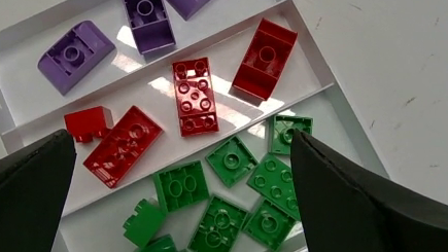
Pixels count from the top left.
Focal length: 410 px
To set a sponge in the opposite half of the image from the lilac brick at x=144, y=6, should the robot put it in the right or left half? Answer: Right
If I exchange the positions of the purple lego at x=82, y=47 and the red lego at x=268, y=52, which way does the purple lego at x=82, y=47 travel in this photo, right or left? Answer: Right
Suppose the red lego at x=268, y=52 leans over sideways onto the lilac brick at x=144, y=6. Which side of the red lego at x=268, y=52 should be propped, left or right, camera's view? Answer: Left
In a NumPy image array indexed as img[row, col] with row 0 at the top, is the row index of the lilac brick at x=144, y=6 larger than that of the red lego at x=268, y=52? Answer: No
To slide the purple lego at x=82, y=47 toward the centre of the photo, which side of it should I push, right or left? Answer: Left
